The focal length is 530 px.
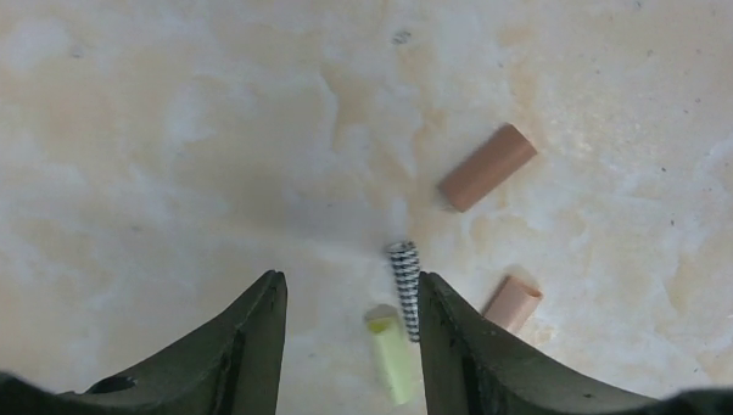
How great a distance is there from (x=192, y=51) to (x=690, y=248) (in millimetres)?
177

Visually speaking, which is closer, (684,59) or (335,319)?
(684,59)

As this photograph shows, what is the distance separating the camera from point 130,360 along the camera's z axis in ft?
0.672

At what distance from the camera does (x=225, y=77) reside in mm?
173

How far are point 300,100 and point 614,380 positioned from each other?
5.89 inches

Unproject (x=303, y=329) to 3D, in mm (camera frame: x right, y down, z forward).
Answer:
(-24, 46, 195)

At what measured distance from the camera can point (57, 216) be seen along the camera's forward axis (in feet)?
0.626

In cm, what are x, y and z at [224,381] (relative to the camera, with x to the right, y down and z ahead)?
(-2.1, 2.5, 7.5)

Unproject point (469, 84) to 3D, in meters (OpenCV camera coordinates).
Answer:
(0.032, -0.039, 0.168)

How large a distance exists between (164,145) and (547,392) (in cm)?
15.3

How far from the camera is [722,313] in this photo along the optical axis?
0.181 metres

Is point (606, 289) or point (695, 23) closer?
point (695, 23)

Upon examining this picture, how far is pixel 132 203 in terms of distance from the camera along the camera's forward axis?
187 mm

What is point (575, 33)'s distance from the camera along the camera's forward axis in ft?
0.530

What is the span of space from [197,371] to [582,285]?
0.145 m

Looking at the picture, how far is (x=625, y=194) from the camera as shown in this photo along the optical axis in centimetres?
17.3

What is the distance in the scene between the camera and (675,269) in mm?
179

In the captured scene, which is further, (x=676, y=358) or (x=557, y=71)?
(x=676, y=358)

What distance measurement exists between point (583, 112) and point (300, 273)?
0.109m

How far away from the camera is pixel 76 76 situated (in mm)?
176

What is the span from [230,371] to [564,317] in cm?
14.0
